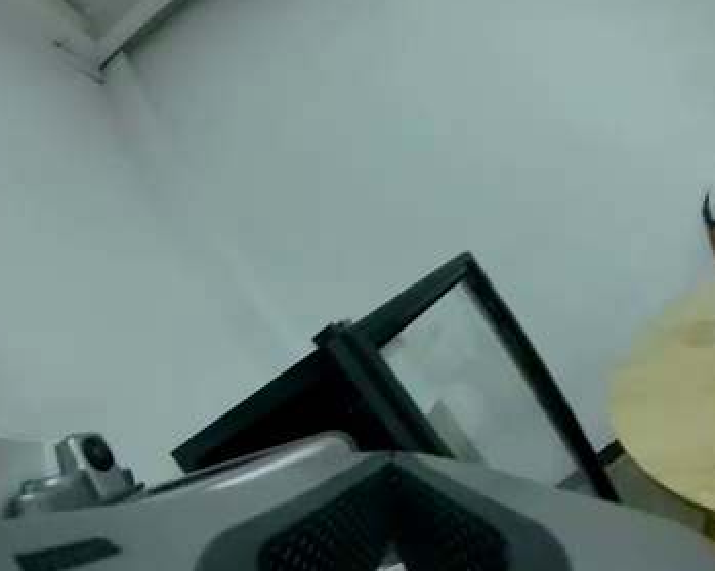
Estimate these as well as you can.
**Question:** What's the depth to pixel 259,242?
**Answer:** Looks like 40.0 inches.

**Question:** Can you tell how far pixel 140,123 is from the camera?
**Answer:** The depth is 43.7 inches.

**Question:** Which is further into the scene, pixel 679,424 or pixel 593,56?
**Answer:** Pixel 593,56, it's more distant.

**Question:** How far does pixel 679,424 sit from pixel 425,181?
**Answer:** approx 35.0 inches

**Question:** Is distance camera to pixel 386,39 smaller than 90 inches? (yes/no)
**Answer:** Yes

